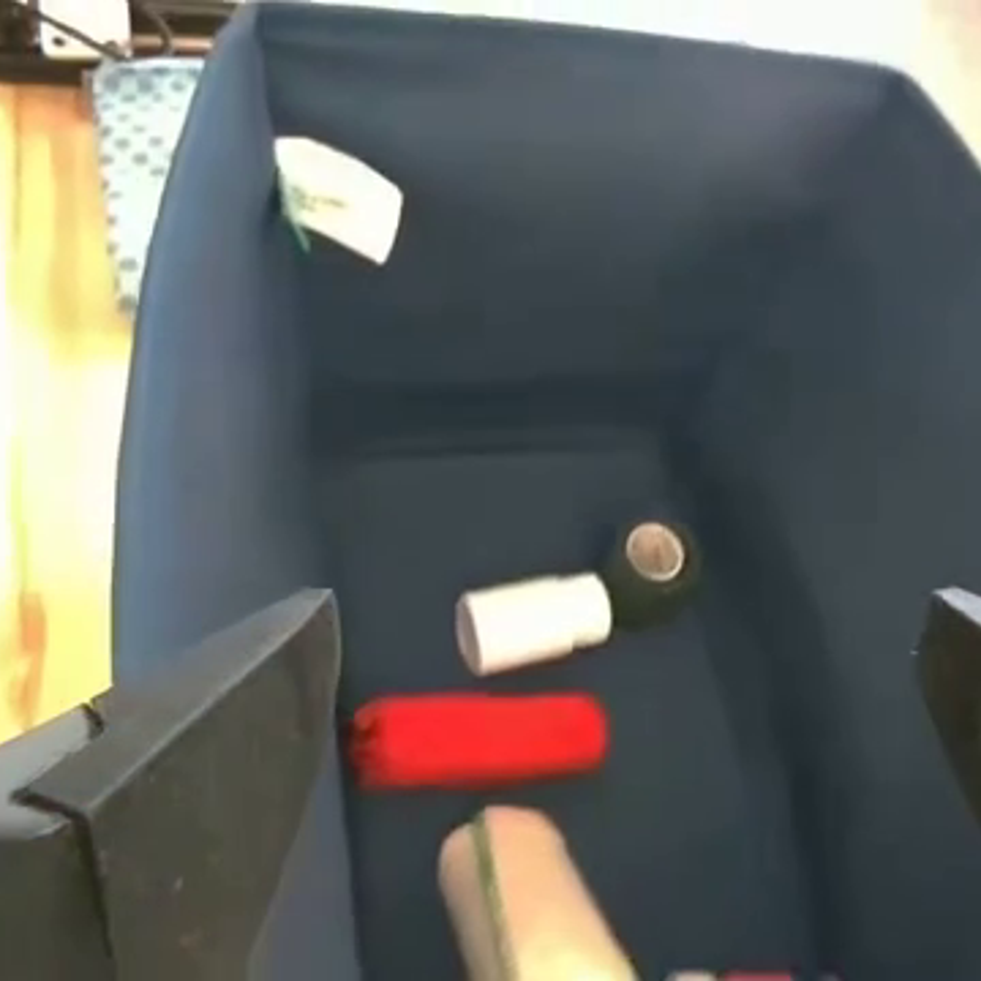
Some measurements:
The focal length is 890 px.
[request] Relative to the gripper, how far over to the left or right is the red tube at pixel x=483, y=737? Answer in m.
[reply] For the red tube at pixel x=483, y=737: 0.050 m left.
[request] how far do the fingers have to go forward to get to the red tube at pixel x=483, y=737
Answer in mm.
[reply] Approximately 249 mm.
